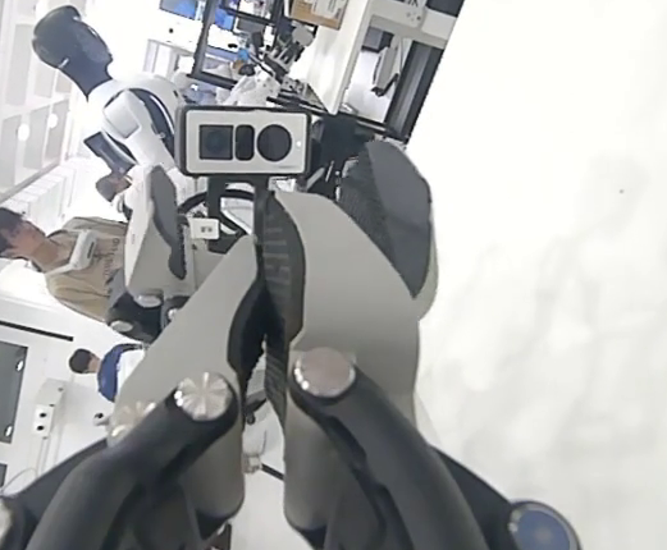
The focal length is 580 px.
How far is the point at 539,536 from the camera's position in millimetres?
75

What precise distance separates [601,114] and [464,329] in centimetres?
18.1

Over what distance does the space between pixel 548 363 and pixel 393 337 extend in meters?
0.26

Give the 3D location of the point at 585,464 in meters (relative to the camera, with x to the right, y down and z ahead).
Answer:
(0.118, 0.088, 0.282)

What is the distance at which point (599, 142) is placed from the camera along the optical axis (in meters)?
0.32

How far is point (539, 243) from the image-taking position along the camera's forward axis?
361 mm

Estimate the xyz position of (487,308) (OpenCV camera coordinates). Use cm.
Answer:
(10.7, 2.2, 41.1)

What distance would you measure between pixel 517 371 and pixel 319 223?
0.917ft

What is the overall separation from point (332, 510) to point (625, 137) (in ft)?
0.92

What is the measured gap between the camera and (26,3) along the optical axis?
4.66 metres

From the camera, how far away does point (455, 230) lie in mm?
487

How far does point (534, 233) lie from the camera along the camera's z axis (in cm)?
36.8

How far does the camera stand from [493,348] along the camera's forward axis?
390 millimetres

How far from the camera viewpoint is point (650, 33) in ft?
0.96

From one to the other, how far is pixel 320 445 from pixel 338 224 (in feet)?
0.14

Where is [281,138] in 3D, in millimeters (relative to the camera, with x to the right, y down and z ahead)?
(-25, -65, 264)

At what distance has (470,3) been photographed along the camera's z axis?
546 millimetres

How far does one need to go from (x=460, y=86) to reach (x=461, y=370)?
27.4 centimetres
